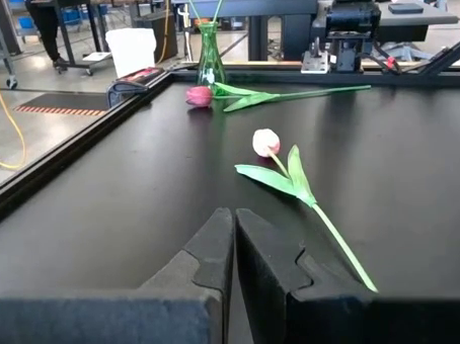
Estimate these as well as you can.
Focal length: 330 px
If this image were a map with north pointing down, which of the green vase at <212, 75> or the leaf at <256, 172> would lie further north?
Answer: The leaf
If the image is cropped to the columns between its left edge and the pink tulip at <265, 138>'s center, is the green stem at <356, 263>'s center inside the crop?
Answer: No
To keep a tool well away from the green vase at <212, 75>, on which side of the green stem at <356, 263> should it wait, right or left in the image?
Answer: Right
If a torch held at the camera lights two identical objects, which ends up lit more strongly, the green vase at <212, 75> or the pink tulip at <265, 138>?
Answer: The pink tulip
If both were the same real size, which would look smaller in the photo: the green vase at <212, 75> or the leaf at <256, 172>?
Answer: The green vase
